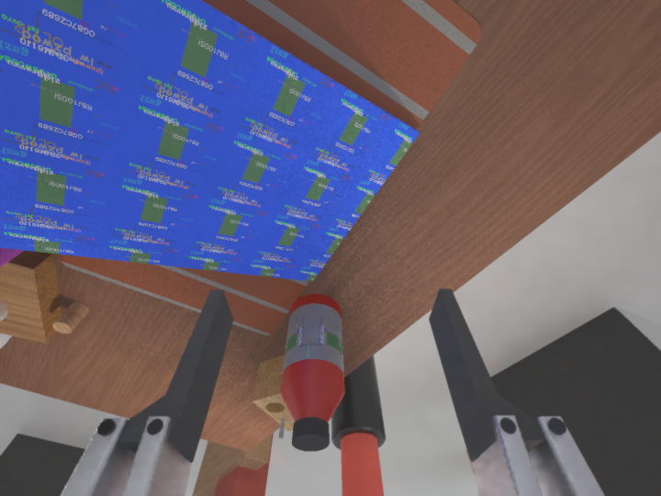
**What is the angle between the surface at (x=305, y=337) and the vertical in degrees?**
approx. 0 degrees

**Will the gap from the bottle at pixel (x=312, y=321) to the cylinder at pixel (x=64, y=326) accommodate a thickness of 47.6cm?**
no

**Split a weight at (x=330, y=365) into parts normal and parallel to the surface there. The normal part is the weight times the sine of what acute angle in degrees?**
approx. 0 degrees

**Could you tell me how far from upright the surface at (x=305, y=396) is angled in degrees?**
approx. 31 degrees

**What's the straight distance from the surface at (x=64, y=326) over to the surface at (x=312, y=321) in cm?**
approx. 26.6cm

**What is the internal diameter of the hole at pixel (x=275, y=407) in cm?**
approx. 2.4cm

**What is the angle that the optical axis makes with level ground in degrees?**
approx. 55 degrees

